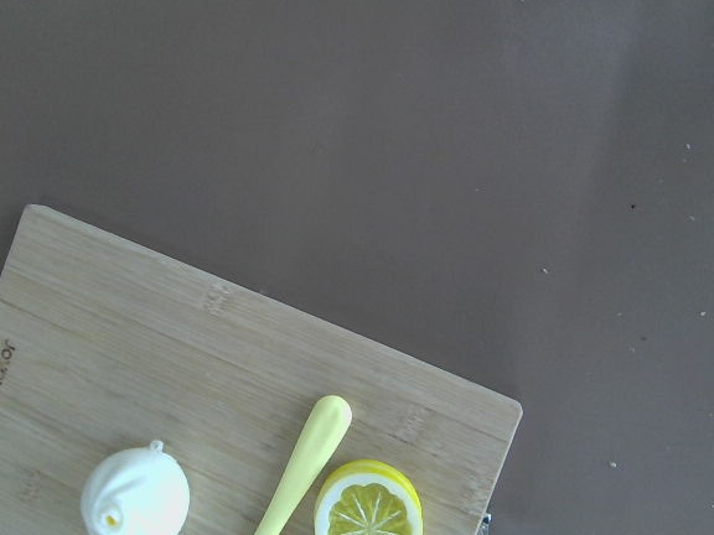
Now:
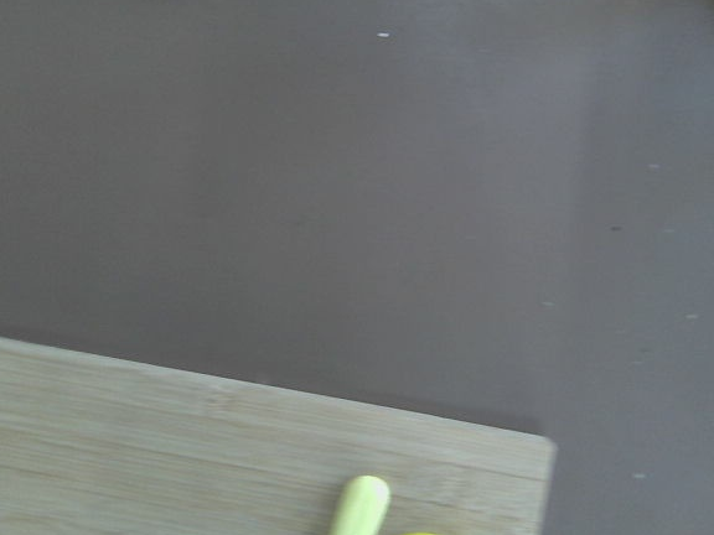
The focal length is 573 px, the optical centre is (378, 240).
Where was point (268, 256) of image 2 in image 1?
[286, 177]
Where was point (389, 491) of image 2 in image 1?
[353, 415]
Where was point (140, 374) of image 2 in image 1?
[157, 263]
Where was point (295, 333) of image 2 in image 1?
[299, 253]
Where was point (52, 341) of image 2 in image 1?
[95, 221]
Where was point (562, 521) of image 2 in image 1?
[522, 488]
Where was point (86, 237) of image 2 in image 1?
[134, 133]
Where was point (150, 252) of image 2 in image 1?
[185, 155]
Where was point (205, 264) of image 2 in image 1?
[230, 174]
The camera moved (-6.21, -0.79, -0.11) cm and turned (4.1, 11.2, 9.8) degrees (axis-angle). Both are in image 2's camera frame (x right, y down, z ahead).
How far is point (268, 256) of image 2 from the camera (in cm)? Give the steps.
In image 1: (286, 177)
Lens distortion: small
Corrected for the turn = (286, 177) rotated by (-4.1, -11.2, -9.8) degrees = (160, 243)
Disparity in x = 160 − 268 = -108 px
Pixels from centre = 160 − 378 = -218 px
Depth = (focal length × move right − pixels from centre × move ahead) ÷ disparity = (573 × (-6.21) − (-218) × (-0.11)) ÷ (-108) = (-3558.33 − 23.98) ÷ (-108) = -3582.31 ÷ (-108) = 33.2 cm
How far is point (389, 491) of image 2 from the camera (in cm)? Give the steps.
In image 1: (353, 415)
Lens distortion: small
Corrected for the turn = (353, 415) rotated by (-4.1, -11.2, -9.8) degrees = (273, 477)
Disparity in x = 273 − 389 = -116 px
Pixels from centre = 273 − 378 = -105 px
Depth = (focal length × move right − pixels from centre × move ahead) ÷ disparity = (573 × (-6.21) − (-105) × (-0.11)) ÷ (-116) = (-3558.33 − 11.55) ÷ (-116) = -3569.88 ÷ (-116) = 30.8 cm
